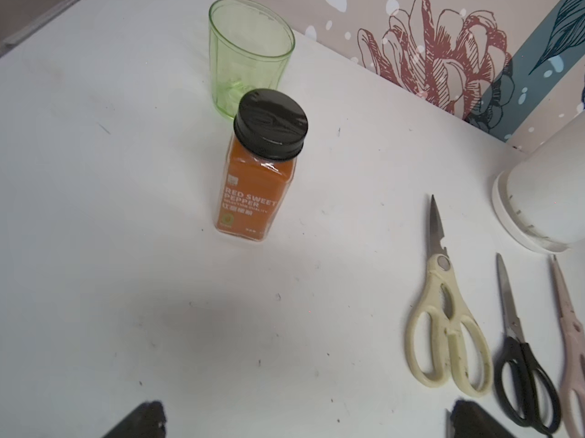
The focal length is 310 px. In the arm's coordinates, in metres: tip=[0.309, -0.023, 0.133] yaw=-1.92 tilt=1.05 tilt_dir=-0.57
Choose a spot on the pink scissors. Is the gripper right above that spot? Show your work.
Pink scissors: pixel (581, 379)
Spot straight below the gripper: (241, 426)
Error right in the image: about 0.330 m
Error up in the image: about 0.039 m
Image right, in the arm's axes = (cos(yaw), sin(yaw)) = (cos(-1.92), sin(-1.92)) = (-0.342, -0.940)
Image up, in the arm's axes = (-sin(yaw), cos(yaw)) = (0.940, -0.342)
Move = error right * image right + error up * image up = 0.330 * (-0.342, -0.940) + 0.039 * (0.940, -0.342) = (-0.076, -0.324) m
Goal = tip + move = (0.309, -0.023) + (-0.076, -0.324) = (0.233, -0.347) m
Length of the move = sqrt((-0.076)^2 + (-0.324)^2) = 0.333 m
Lined up (within 0.02 m)? 0.333 >= 0.02, so no
